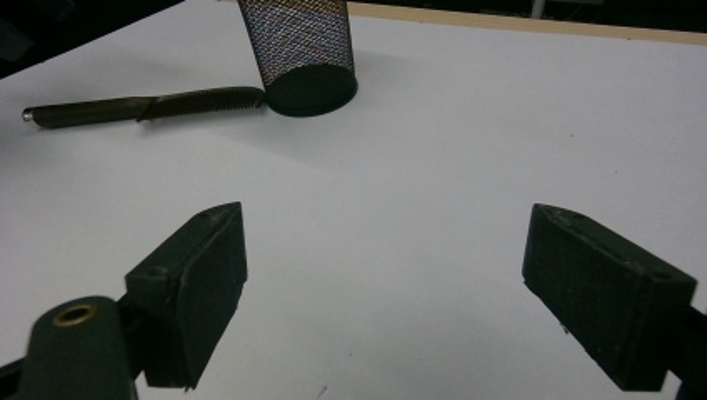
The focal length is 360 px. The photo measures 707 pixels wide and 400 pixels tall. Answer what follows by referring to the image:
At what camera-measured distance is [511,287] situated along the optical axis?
17.8cm

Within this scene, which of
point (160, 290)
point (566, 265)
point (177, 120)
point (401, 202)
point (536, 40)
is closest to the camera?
point (160, 290)

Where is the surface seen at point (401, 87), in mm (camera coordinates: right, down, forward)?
(43, -99, 319)

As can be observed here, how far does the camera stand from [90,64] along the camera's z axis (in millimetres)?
433

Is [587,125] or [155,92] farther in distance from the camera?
[155,92]

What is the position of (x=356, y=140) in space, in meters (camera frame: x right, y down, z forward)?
(0.002, -0.044, 0.272)

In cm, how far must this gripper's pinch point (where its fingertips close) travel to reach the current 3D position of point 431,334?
8.2

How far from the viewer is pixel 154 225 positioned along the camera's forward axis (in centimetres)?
23.4

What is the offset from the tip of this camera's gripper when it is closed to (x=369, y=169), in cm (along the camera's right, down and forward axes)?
(0.3, -2.7, 13.7)

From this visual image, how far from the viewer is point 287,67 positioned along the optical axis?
0.273 metres

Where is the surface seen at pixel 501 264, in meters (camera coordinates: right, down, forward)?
(0.077, 0.034, 0.187)

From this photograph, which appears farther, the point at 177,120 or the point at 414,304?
the point at 177,120

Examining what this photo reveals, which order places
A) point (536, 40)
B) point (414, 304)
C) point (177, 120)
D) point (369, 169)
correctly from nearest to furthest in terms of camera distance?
point (414, 304) < point (369, 169) < point (177, 120) < point (536, 40)

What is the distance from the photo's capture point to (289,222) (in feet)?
0.733

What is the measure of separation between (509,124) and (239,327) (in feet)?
0.744

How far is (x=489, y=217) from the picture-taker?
0.687 ft

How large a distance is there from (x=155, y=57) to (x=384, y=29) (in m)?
0.271

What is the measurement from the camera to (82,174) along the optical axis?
0.922ft

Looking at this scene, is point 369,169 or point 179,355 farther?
point 369,169

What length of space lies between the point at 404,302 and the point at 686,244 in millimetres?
147

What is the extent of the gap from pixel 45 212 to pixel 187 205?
0.107 meters

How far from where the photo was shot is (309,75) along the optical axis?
10.96 inches

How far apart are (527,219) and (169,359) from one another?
0.637ft

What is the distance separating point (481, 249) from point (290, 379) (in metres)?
0.116

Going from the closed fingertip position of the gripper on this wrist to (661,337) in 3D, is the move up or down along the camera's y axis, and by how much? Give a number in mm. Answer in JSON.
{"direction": "down", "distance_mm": 19}

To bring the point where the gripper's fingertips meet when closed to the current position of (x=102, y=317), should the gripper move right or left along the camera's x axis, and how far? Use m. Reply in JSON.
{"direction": "left", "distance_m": 0.048}

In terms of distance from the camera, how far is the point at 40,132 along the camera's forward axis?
0.334 metres
